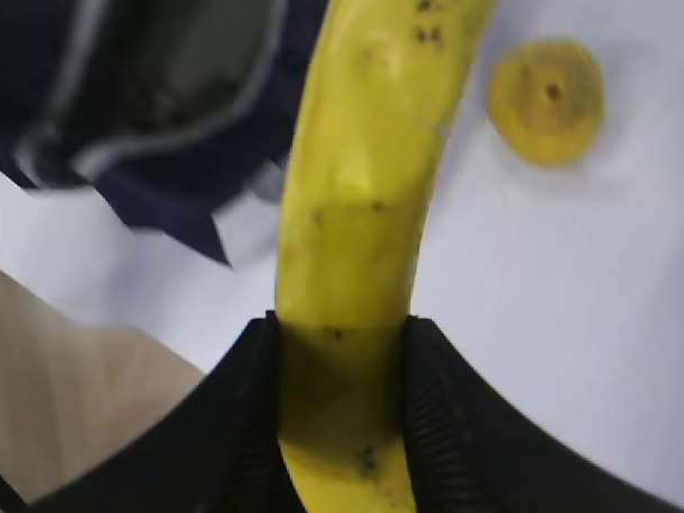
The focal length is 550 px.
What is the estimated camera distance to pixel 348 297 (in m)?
0.106

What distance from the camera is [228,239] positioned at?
431 millimetres

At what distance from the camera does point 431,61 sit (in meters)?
0.098

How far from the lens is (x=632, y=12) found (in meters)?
0.377

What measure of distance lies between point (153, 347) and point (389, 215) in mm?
385

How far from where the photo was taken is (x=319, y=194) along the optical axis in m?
0.103

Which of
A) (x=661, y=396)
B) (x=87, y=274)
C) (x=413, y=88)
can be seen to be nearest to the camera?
(x=413, y=88)

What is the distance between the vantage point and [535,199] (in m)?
0.376

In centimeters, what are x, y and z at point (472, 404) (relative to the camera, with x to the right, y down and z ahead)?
(2.0, 2.2, 8.4)

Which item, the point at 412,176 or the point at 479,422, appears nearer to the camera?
the point at 479,422

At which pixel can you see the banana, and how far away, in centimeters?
[365, 182], 10.2 centimeters

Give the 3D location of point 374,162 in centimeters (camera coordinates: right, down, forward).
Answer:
(0.6, -1.8, 10.1)

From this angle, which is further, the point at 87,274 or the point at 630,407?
the point at 87,274

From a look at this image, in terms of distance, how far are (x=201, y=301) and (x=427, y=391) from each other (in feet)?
1.181

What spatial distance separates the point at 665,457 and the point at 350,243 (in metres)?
0.320

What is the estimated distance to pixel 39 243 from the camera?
0.483m

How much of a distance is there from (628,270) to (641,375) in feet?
0.214

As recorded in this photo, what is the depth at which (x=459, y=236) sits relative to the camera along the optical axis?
39.0cm

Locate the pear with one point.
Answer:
(546, 100)
